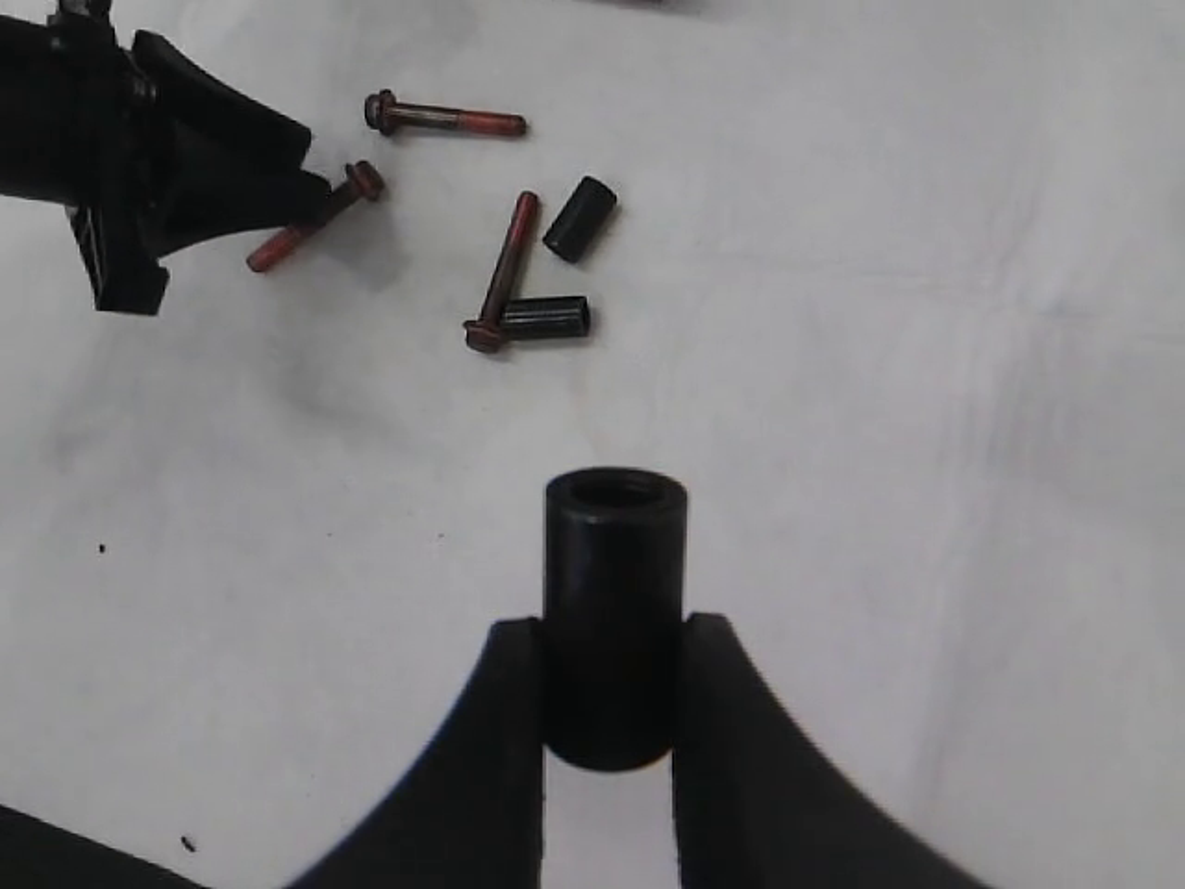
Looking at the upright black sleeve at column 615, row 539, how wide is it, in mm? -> approx. 18 millimeters
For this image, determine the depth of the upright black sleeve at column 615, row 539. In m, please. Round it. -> approx. 0.11 meters
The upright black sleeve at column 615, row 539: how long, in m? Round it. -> approx. 0.04 meters
